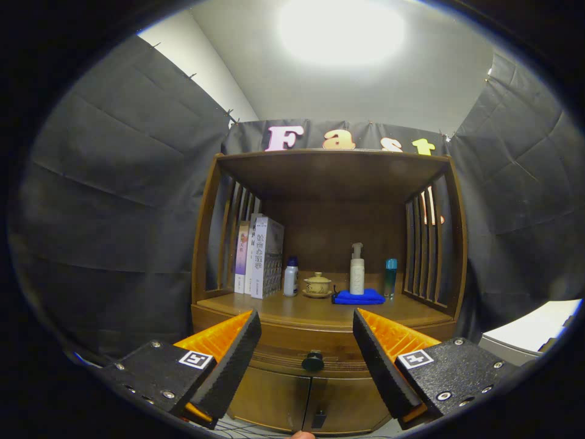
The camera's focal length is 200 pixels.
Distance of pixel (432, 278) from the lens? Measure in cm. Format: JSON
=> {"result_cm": 39.0}
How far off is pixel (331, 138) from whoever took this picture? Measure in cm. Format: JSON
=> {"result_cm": 150.3}
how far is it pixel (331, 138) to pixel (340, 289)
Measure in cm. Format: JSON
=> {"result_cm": 137.4}
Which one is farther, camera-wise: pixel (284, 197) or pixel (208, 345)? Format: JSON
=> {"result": "pixel (284, 197)"}
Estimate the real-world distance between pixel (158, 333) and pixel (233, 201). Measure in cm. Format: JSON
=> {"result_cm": 87.2}
